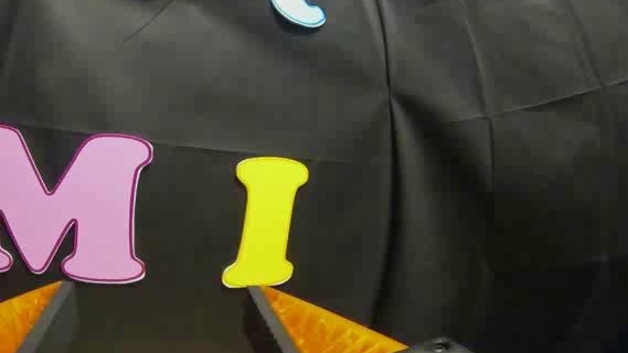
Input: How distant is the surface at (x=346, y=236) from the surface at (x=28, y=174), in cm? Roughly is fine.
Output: Somewhere around 67 centimeters.
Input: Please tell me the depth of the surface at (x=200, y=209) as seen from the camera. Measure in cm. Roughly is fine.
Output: Approximately 61 centimeters.
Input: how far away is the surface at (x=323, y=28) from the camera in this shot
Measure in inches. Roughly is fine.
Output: The depth is 35 inches.
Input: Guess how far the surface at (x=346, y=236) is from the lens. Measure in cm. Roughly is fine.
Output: The depth is 83 centimeters.
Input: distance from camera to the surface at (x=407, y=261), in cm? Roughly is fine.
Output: It's roughly 86 centimeters from the lens.
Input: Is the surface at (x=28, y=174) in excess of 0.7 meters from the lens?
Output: no
